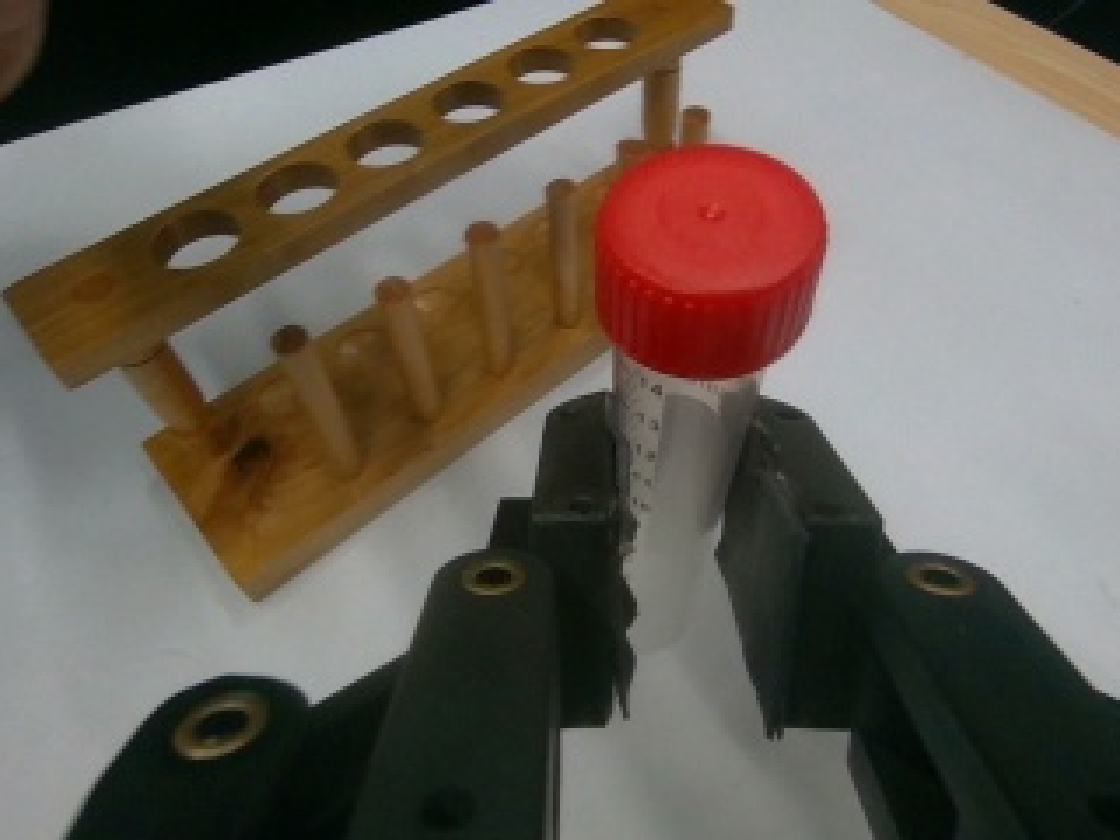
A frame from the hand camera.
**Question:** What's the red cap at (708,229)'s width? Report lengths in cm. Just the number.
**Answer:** 1.9

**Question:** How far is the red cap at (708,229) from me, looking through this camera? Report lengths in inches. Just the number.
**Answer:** 2.5

